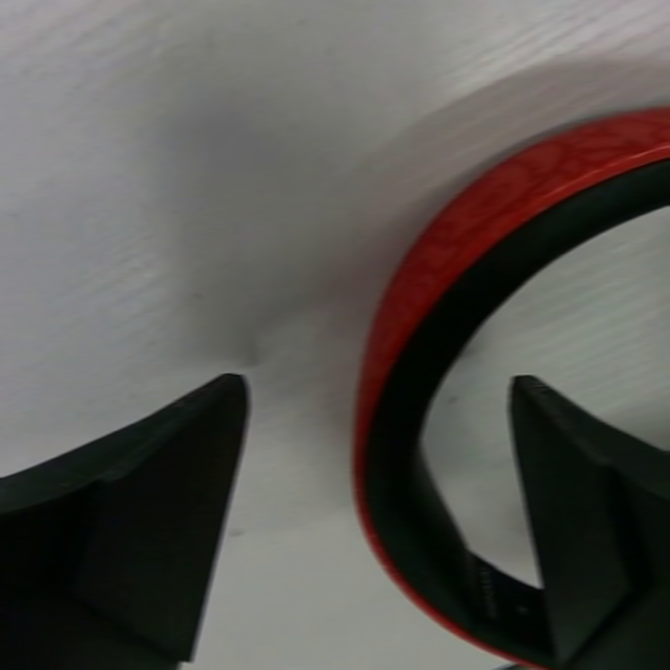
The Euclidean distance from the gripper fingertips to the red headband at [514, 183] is 61 mm.
